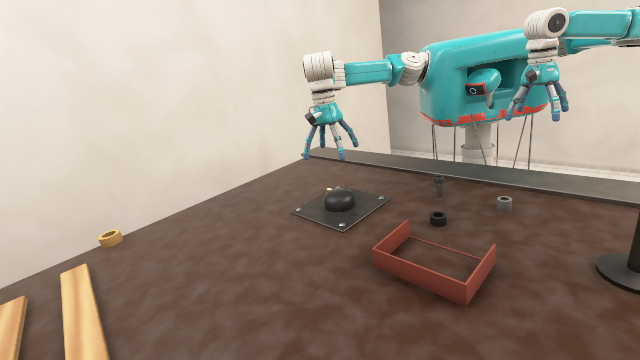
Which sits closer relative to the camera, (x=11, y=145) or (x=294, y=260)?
(x=294, y=260)

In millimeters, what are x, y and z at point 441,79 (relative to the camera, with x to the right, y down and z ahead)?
(427, -353, 1070)

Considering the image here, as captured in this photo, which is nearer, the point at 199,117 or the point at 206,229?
the point at 206,229

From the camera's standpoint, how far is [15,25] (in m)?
1.247

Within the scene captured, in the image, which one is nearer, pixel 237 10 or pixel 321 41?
pixel 237 10

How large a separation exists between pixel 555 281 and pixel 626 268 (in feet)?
0.346

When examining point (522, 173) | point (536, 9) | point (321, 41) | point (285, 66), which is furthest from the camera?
point (536, 9)

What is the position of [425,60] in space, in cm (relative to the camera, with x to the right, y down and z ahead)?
(37.9, -42.9, 109.4)

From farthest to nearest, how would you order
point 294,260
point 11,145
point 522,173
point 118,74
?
1. point 118,74
2. point 11,145
3. point 522,173
4. point 294,260

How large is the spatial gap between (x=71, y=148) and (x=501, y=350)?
178.3 centimetres

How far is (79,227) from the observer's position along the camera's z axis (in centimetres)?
149.9

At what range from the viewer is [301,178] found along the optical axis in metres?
1.153

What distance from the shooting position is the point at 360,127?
287.0 centimetres

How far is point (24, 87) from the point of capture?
1.293 metres

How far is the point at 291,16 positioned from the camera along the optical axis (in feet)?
7.068

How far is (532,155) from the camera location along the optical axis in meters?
2.946

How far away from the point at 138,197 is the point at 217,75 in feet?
2.758

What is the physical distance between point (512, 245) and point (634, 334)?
218mm

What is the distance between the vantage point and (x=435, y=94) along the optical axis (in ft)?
3.623

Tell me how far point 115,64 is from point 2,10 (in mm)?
400

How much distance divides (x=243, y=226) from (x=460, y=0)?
3154 mm

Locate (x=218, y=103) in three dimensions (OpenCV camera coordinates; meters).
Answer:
(-0.629, -0.474, 1.887)

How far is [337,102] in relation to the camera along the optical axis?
2.606 metres
